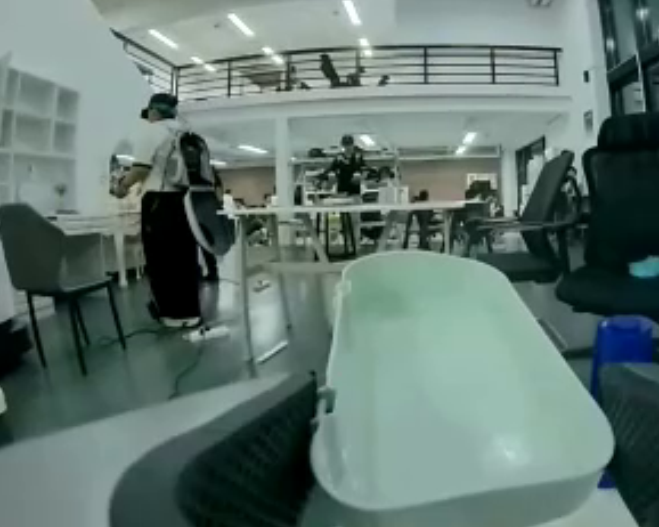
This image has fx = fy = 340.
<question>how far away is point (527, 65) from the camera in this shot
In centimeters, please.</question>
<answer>It's 479.8 centimeters away.</answer>
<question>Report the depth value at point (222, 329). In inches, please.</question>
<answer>Maybe 87.9 inches.</answer>
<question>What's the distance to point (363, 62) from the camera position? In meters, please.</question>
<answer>5.673 meters from the camera.</answer>
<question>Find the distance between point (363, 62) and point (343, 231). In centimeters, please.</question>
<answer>It's about 332.6 centimeters.</answer>
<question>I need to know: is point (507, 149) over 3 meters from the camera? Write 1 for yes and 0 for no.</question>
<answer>1</answer>
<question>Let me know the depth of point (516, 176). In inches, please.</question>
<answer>It's about 257.0 inches away.</answer>
